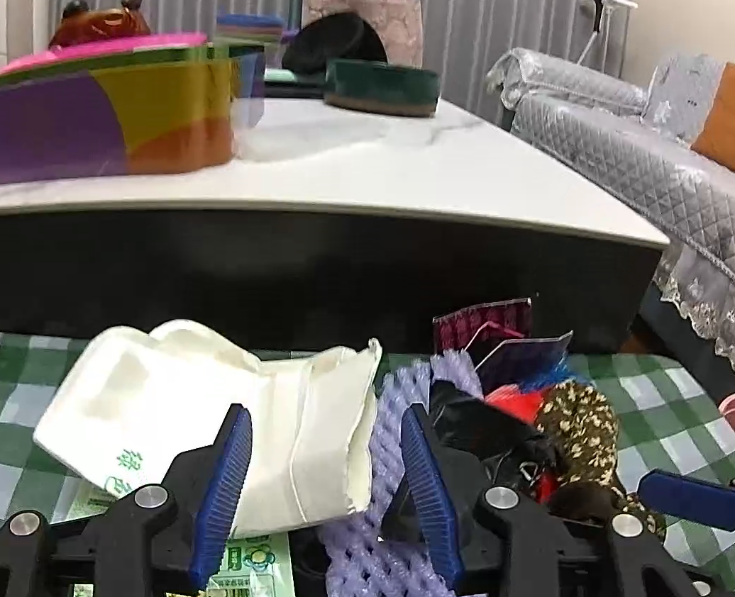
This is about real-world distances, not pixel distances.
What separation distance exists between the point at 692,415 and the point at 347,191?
0.958ft

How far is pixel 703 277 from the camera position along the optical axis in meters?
0.674

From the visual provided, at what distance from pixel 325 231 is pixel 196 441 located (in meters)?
0.118

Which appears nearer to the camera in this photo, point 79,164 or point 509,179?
point 79,164

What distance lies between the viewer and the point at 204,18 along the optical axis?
157.6cm

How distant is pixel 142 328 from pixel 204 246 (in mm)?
72

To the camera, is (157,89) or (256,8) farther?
(256,8)

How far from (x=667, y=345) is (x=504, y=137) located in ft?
2.165

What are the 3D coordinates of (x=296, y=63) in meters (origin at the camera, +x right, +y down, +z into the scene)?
(-0.097, -0.346, 0.569)

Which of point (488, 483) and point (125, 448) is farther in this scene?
point (125, 448)

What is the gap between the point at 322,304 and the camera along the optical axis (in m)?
0.242

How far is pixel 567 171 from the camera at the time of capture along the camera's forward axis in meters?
0.366

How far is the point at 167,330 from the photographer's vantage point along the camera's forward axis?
0.647 ft

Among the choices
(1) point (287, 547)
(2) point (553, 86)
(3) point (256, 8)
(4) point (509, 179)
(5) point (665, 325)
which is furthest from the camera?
(3) point (256, 8)

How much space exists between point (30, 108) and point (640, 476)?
1.390ft

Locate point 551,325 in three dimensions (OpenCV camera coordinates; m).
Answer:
(0.123, 0.018, 0.273)

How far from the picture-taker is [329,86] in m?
0.486

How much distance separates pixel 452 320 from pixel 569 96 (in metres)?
1.641

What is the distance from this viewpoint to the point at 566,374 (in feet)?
0.796

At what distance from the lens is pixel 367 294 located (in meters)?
0.241

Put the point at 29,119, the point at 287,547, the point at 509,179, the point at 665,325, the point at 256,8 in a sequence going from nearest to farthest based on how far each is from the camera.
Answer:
the point at 287,547
the point at 29,119
the point at 509,179
the point at 665,325
the point at 256,8

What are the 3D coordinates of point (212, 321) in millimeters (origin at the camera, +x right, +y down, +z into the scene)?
(-89, 13, 240)

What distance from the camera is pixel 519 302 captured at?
241 millimetres
